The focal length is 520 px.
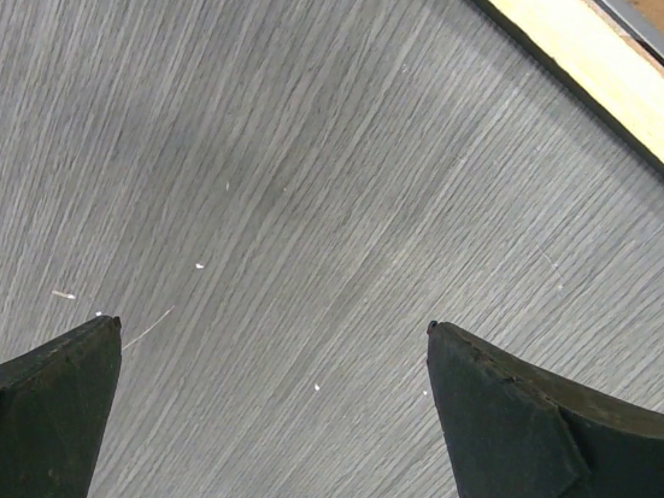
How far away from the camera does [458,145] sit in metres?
0.182

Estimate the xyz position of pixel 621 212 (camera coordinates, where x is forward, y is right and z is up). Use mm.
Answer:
(186, 97, 12)

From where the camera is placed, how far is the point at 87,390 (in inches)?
4.61

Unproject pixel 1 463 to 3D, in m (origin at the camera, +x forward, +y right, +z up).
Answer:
(0.079, -0.054, -0.035)

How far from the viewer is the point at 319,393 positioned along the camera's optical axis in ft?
0.741

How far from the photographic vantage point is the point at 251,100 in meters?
0.183

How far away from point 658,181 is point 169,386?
20.7 centimetres

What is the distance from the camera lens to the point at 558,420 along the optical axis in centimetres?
8.2

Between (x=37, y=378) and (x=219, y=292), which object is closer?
(x=37, y=378)

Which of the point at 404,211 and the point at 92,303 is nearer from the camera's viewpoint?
the point at 404,211

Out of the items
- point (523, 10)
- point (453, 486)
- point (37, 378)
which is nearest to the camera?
point (37, 378)

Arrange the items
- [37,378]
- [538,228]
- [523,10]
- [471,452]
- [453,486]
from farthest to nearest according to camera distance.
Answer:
[453,486] > [538,228] > [523,10] > [471,452] > [37,378]

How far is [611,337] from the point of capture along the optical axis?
203 millimetres

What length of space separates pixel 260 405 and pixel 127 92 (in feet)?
0.469

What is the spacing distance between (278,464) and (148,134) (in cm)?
16.1

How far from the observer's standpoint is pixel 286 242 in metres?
0.202

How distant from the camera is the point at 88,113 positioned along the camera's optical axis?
0.189 m

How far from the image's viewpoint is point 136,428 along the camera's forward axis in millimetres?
244

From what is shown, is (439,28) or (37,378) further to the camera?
(439,28)

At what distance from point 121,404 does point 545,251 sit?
0.648 ft

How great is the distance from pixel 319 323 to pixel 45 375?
5.04 inches

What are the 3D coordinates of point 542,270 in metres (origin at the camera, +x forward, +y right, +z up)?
(0.196, 0.076, -0.008)

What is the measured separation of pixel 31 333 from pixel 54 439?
155mm
